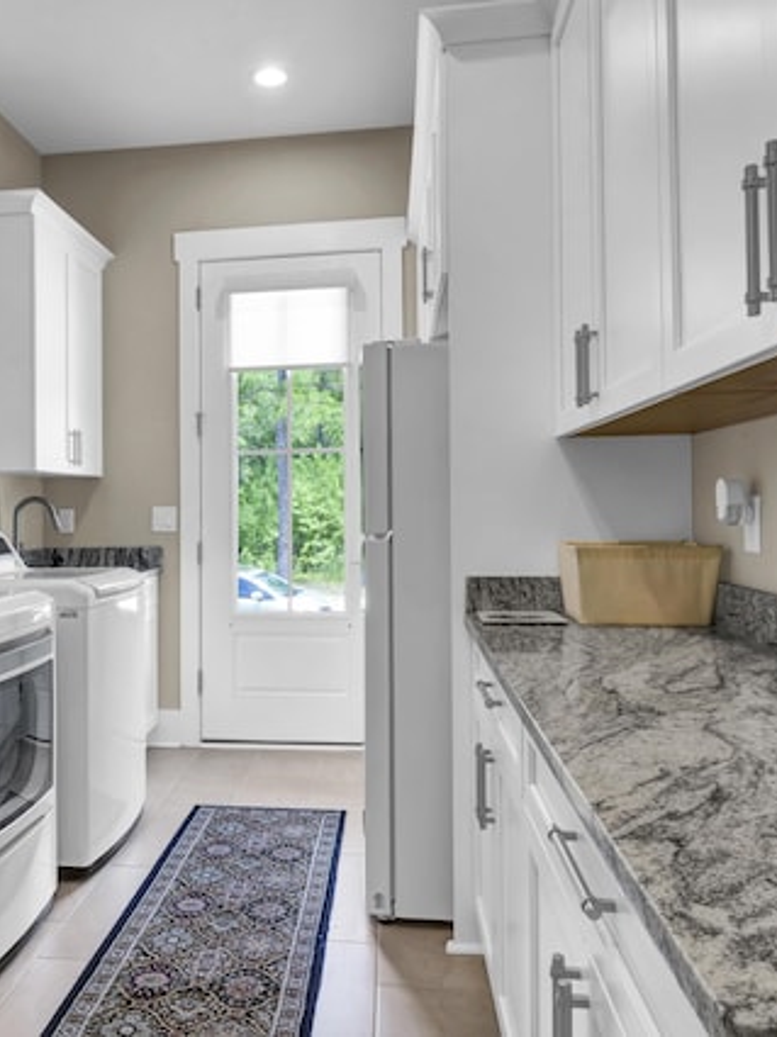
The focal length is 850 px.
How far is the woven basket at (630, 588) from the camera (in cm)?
194.5
